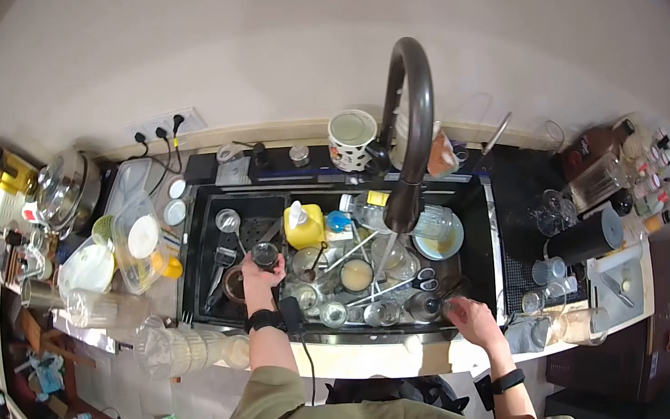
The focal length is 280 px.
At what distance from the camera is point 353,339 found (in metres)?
0.527

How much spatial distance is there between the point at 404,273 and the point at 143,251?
2.132 ft

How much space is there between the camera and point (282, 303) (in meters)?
0.442

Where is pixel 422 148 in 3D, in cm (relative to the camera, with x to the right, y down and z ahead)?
(8.9, -6.4, 27.5)

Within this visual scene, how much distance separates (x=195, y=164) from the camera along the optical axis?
2.298 ft

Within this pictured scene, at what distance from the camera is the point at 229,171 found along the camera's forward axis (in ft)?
2.069

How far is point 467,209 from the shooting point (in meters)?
0.677

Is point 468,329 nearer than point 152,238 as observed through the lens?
Yes

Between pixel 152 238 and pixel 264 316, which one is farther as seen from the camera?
pixel 152 238

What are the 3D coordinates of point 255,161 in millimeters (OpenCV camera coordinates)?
(-182, -110, 619)

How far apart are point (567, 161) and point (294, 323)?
805 mm

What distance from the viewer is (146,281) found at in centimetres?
49.1

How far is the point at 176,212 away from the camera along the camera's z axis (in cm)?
60.5

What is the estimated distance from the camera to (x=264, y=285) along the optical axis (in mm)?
499

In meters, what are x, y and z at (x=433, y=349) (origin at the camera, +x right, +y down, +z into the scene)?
(0.203, 0.286, 0.501)

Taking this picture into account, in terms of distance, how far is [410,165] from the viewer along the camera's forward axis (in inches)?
11.57

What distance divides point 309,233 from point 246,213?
23.1 centimetres

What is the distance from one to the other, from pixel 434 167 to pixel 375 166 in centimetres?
12.9

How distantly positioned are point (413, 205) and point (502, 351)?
0.309m

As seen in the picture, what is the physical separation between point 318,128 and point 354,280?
0.374m
